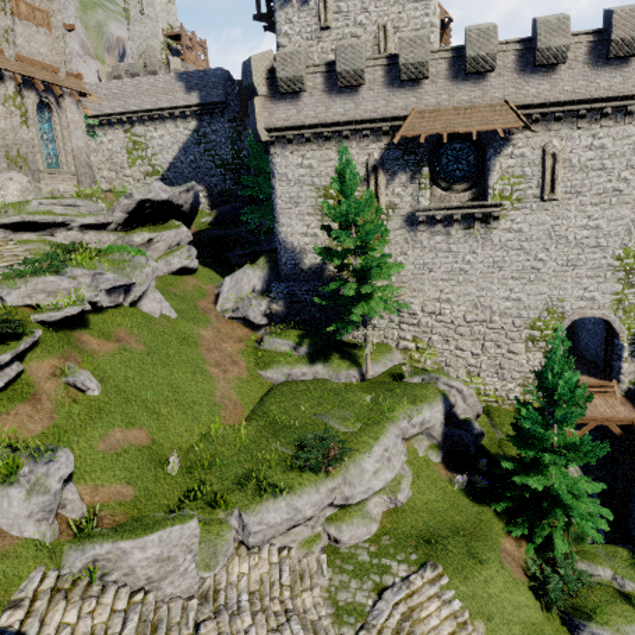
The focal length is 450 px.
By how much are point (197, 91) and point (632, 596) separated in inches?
1598

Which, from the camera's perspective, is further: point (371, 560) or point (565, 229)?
point (565, 229)

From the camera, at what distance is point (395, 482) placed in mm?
17066

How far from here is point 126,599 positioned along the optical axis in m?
11.3

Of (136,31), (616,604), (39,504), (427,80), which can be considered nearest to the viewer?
(39,504)

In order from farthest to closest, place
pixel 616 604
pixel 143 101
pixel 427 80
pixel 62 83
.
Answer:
pixel 143 101, pixel 62 83, pixel 427 80, pixel 616 604

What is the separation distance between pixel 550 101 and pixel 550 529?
1794 cm

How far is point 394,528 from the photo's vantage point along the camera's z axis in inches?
637

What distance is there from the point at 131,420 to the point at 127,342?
14.3ft

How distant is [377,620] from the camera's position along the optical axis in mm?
12983

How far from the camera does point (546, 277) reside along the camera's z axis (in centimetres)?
2172

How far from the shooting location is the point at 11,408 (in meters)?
14.0

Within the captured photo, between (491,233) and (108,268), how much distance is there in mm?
18130

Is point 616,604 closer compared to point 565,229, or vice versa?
point 616,604

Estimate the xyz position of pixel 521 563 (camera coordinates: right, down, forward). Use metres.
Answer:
(7.08, 8.47, 15.46)

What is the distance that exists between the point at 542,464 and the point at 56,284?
1894 cm

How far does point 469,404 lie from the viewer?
797 inches

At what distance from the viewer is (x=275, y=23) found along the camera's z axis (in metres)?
26.9

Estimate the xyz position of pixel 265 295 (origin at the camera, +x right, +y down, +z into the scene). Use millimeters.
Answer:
(-2837, -1297, 25274)

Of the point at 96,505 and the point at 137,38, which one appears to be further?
the point at 137,38

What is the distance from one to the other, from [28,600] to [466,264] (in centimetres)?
2051

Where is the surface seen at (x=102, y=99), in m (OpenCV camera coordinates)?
(-18.34, -18.74, 38.66)

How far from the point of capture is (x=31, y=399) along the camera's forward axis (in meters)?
14.6
